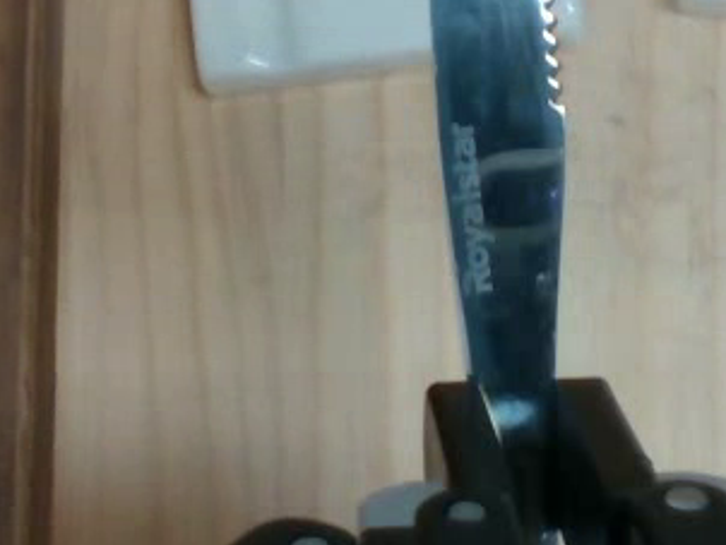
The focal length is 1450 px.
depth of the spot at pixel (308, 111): 39cm
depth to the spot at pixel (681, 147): 37cm
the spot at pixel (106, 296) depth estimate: 39cm
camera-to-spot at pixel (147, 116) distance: 40cm
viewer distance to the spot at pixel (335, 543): 14cm
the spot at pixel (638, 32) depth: 38cm
